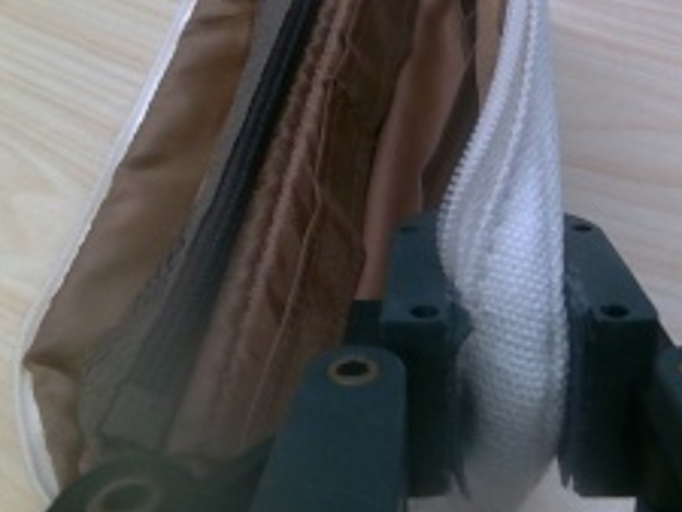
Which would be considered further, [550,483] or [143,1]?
[143,1]

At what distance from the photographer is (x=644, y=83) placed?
218 millimetres

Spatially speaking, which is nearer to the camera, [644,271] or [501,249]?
[501,249]

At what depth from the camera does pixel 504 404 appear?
80mm

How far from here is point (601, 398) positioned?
7.5cm

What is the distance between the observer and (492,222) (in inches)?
3.27

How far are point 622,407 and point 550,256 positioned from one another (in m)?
0.020

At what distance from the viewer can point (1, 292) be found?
0.225m

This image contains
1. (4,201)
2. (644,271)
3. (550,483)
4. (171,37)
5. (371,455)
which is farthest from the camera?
(171,37)

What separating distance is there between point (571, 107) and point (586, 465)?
168mm

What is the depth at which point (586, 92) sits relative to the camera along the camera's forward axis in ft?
0.724

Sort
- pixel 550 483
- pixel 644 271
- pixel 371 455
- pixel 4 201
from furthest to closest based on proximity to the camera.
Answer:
pixel 4 201, pixel 644 271, pixel 550 483, pixel 371 455

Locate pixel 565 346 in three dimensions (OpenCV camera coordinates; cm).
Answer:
(2.8, 1.1, 7.9)

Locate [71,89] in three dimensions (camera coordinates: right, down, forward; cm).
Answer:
(-10.5, -6.6, 27.2)

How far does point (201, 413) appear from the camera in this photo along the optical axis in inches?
5.08

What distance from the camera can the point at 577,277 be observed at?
0.081 meters

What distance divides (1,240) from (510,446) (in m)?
0.207

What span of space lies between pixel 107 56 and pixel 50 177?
2.46 inches

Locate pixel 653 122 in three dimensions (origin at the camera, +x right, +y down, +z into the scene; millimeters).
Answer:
(105, -45, 208)

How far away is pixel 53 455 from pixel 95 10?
19.8 centimetres

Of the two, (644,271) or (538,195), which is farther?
(644,271)

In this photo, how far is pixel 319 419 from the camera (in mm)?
65
